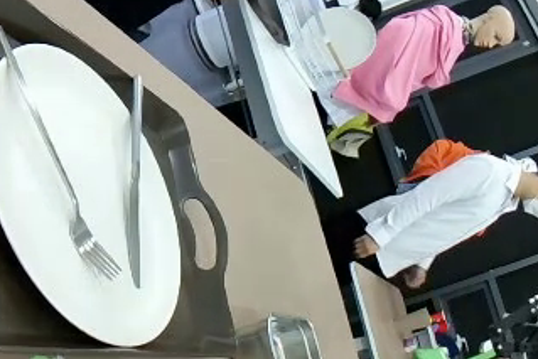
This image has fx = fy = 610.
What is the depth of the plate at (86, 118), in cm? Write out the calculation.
True size ≈ 24.5 cm
Edge pixels: (15, 54), (146, 341)
Size in the image = sqrt((146 - 15)^2 + (341 - 54)^2) = 315 px
Distance from the camera = focal length * true size / size in the image = 610 * 24.5 / 315 = 47.4 cm
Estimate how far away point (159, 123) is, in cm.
67.5
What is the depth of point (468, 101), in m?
4.503
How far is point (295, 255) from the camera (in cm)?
105.8
